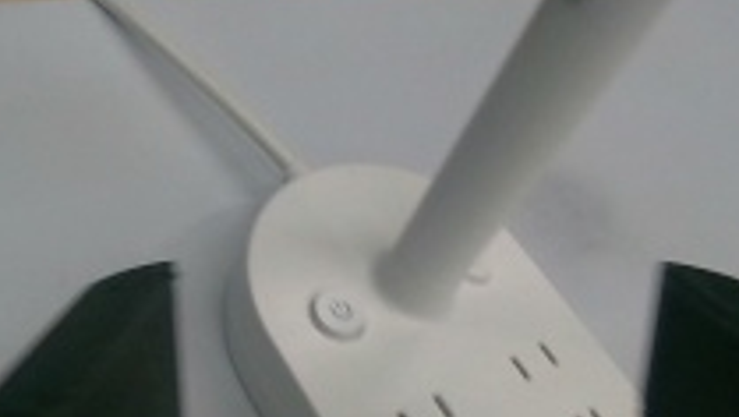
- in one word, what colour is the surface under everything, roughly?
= grey
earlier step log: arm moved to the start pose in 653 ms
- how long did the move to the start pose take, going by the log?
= it took 653 ms.
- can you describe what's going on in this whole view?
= a white device with a rounded base, a push button and some outlet-like slots sits on a pale surface, with a post rising from it and a cord running off the back. two dark gripper fingers show at the left and right edges. the picture is a bit blurry.
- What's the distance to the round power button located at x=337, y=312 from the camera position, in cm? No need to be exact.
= 21
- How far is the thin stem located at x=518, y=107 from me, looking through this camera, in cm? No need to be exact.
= 17
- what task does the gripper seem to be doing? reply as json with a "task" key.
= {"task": "possibly reaching toward the white device to press its button"}
